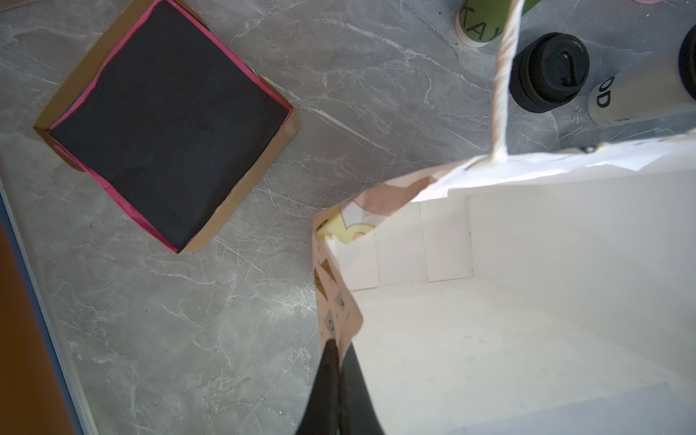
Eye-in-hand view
Q1. which is deeper the black napkin @ (169, 124) or the point at (413, 129)
A1. The point at (413, 129)

Q2. Depth reading at the point at (178, 266)? I need it in centimetres.
A2. Approximately 32.8 cm

Q3. what depth is the point at (441, 41) at
I need it in centimetres.
A3. Approximately 34.4 cm

Q4. Checking: how far is the point at (253, 248) from my camera right now? I need it in centimetres.
A4. Approximately 33.3 cm

Q5. In this photo, does the point at (182, 388) lie less than 59 cm from the point the shot was taken from?
A5. Yes

Q6. Check whether the distance from the camera to the point at (61, 343) is below 25 cm.
A6. No

